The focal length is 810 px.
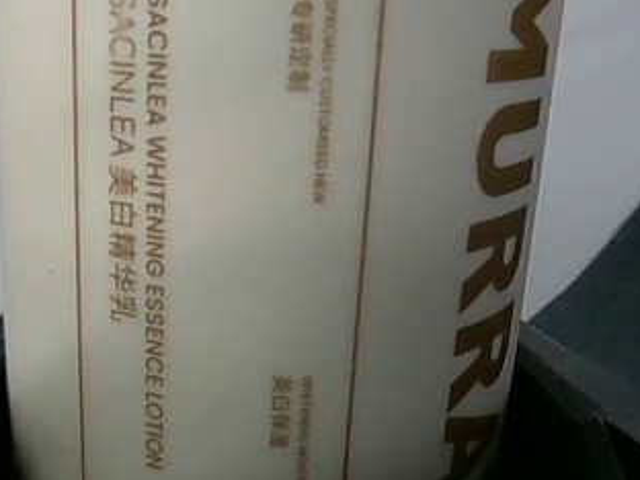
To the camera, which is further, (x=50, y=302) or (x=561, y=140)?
(x=561, y=140)

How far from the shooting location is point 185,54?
0.235ft

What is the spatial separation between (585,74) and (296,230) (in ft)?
2.106

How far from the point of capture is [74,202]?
0.080 metres

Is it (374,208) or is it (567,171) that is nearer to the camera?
(374,208)

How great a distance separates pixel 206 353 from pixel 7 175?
31 millimetres

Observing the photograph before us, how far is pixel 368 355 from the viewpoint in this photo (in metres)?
0.084

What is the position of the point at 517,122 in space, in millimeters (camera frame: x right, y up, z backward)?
(21, 12, -86)

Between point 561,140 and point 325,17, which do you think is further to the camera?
point 561,140

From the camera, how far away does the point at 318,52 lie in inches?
2.85

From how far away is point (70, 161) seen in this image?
0.258ft

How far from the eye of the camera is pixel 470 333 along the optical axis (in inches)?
3.59

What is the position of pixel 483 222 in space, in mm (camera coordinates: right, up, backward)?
(17, 2, -86)

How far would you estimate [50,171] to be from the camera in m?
0.080

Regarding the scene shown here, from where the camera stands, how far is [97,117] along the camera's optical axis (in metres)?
0.076

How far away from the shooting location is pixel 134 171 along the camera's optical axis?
7.6 cm

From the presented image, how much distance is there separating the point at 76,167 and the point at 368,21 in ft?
0.104

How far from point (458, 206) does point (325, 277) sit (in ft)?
0.052

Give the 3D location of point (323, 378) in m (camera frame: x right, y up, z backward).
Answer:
(0.000, -0.014, -0.083)

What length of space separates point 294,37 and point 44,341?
44 mm
